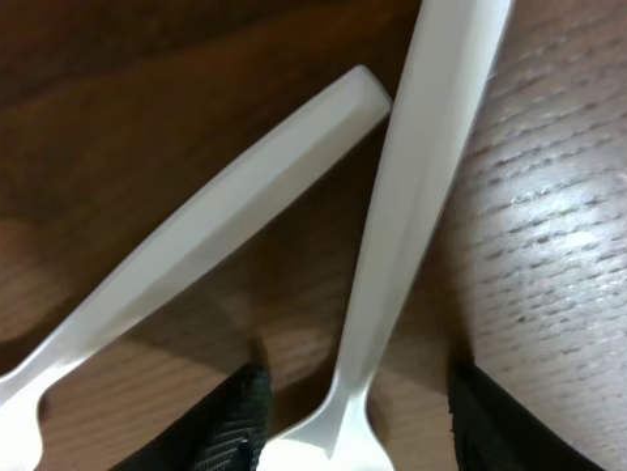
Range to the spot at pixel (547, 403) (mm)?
93 mm
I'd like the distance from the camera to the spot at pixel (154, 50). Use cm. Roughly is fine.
6 cm
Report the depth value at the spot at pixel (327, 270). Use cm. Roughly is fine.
8 cm
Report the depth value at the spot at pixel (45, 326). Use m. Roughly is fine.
0.10 m
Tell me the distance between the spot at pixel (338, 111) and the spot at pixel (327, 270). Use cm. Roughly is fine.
3 cm
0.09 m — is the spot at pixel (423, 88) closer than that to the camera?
yes
